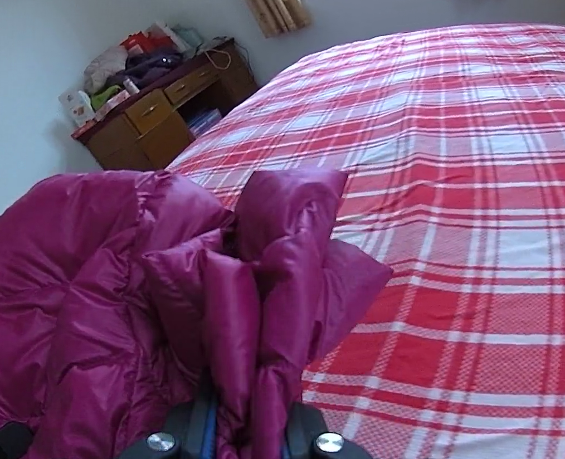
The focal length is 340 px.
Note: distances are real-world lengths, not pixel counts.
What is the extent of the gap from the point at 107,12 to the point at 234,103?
1.239 metres

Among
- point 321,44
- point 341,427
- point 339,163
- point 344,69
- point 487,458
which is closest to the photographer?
point 487,458

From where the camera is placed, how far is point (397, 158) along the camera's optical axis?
34.4 cm

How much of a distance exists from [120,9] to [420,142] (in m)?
2.635

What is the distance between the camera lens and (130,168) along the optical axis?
5.715ft

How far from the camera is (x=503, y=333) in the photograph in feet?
0.521

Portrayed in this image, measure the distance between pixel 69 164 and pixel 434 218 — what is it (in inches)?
83.38

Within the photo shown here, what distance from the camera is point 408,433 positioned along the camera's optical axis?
0.138 metres

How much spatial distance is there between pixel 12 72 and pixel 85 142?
72.4cm

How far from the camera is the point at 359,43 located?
106.5cm

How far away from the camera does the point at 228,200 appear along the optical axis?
420 millimetres

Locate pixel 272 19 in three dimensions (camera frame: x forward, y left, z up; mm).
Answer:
(1816, 17, 1305)

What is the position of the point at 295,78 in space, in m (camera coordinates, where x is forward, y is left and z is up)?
(0.902, -0.045, 0.431)

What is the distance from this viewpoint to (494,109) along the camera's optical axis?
1.167 ft

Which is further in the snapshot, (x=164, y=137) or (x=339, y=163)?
(x=164, y=137)

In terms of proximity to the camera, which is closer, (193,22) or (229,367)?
(229,367)

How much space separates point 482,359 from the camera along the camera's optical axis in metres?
0.153

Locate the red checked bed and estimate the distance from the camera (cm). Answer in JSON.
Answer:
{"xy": [500, 245], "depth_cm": 20.6}
